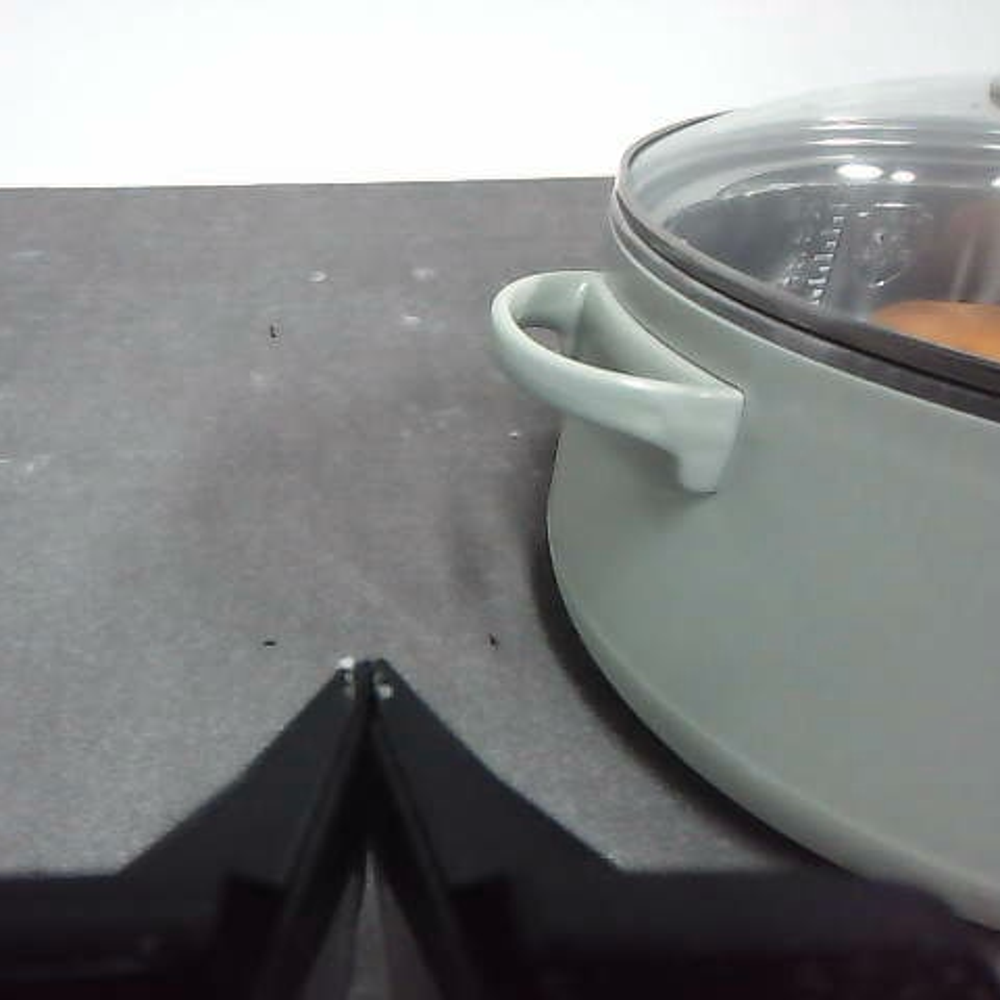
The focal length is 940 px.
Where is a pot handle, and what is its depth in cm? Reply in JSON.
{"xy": [686, 411], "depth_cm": 19.7}
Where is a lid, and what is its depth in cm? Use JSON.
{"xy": [853, 213], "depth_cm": 31.4}
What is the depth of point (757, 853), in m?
0.241
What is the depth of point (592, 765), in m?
0.264
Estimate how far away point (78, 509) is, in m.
0.364
